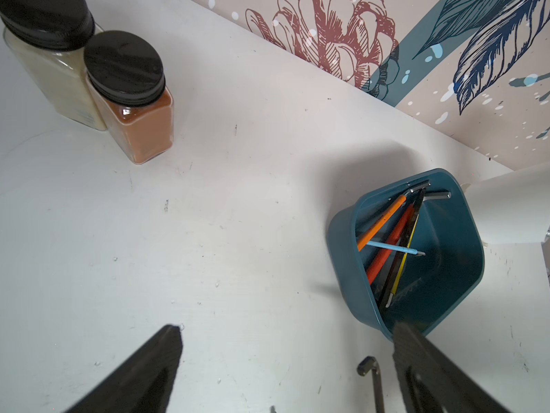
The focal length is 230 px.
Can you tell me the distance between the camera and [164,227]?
23.7cm

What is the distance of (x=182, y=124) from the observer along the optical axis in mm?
264

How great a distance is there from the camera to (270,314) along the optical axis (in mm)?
260

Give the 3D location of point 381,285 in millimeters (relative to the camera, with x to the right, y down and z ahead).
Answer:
(152, 104, 321)

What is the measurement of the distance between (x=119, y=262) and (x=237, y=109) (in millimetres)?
202

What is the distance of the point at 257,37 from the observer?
12.98 inches

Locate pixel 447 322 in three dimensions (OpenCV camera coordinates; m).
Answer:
(0.287, 0.180, 0.371)

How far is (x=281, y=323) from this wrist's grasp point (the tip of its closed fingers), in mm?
183

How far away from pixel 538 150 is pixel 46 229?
93.4 centimetres

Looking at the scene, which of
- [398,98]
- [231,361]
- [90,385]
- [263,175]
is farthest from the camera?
[398,98]

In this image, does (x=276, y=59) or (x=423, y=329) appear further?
(x=276, y=59)

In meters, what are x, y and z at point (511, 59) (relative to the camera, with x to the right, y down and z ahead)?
(0.380, -0.221, 0.345)

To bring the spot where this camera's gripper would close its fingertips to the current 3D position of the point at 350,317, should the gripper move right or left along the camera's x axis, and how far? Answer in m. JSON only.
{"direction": "right", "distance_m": 0.094}

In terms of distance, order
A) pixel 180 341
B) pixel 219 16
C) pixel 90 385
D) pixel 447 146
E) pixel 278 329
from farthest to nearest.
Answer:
pixel 447 146 > pixel 219 16 > pixel 278 329 > pixel 90 385 > pixel 180 341

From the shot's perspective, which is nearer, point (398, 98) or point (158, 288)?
point (158, 288)

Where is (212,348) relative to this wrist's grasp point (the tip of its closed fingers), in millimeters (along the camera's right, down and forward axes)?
(-66, 80, 136)

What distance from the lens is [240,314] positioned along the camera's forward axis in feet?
0.81

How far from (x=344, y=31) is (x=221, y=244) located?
0.32 meters

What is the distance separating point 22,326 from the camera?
0.19m

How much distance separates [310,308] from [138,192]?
0.732 ft

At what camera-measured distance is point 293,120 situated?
1.071 feet

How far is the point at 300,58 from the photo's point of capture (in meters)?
0.35

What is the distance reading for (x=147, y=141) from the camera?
203 millimetres

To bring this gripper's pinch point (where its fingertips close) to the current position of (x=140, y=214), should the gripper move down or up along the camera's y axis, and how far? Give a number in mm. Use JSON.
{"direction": "up", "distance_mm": 41}

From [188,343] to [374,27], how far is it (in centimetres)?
43.2

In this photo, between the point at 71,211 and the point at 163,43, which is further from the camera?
the point at 163,43

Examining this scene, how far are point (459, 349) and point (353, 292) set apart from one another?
27.0 centimetres
